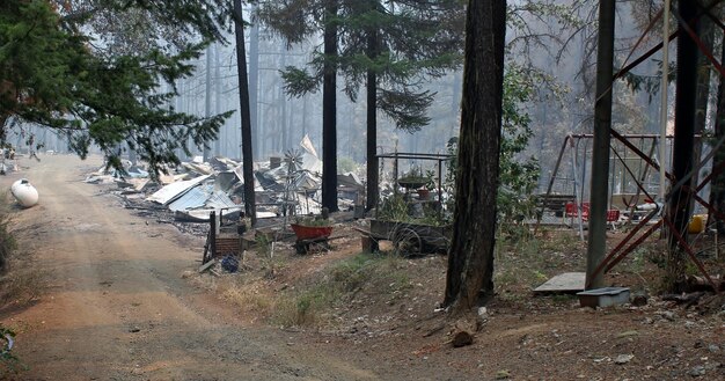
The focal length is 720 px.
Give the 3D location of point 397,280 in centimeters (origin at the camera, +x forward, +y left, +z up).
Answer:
(1337, -66, -168)

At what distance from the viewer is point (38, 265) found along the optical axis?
21047 millimetres

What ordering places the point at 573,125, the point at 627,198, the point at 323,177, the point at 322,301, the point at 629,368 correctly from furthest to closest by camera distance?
the point at 573,125 → the point at 323,177 → the point at 627,198 → the point at 322,301 → the point at 629,368

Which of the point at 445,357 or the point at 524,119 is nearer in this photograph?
the point at 445,357

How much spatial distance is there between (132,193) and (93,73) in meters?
35.5

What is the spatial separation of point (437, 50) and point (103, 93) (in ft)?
51.3

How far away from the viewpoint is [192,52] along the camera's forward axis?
9844 mm

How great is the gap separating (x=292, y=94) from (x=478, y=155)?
16195 mm

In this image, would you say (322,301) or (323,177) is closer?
(322,301)

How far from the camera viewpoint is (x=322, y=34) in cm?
2556

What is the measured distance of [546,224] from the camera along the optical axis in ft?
57.0

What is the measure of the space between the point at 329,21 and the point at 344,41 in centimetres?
237

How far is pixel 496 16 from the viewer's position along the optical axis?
10125 mm

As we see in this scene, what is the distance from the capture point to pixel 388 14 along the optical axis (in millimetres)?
22422

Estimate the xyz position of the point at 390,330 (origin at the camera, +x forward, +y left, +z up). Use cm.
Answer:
(1105, -44, -215)

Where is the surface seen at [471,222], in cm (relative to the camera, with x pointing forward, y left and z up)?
(1009, -153, -45)

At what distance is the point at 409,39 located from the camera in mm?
23219

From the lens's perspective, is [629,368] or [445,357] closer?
[629,368]

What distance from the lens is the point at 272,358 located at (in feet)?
31.1

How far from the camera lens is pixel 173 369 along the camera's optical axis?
353 inches

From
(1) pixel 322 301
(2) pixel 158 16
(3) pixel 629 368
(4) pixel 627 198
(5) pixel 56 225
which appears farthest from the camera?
(5) pixel 56 225

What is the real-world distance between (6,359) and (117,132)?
112 inches

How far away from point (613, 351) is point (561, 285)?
3.16 metres
